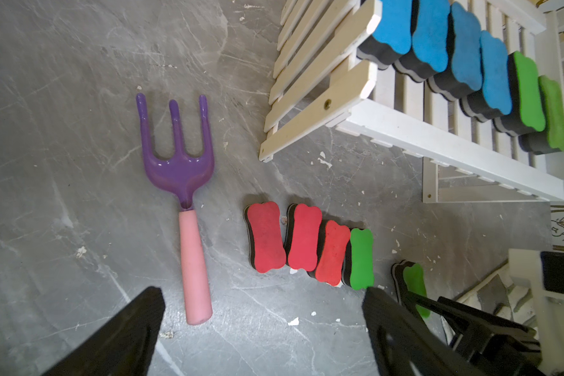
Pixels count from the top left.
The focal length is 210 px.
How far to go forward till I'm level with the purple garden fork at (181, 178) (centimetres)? 14.0
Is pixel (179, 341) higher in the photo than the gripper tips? no
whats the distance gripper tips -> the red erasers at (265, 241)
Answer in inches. 5.6
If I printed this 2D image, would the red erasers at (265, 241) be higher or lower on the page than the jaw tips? higher
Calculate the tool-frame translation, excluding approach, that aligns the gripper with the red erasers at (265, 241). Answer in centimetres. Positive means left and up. (-0.7, -7.8)
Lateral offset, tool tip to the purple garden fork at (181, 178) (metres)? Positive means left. 0.083
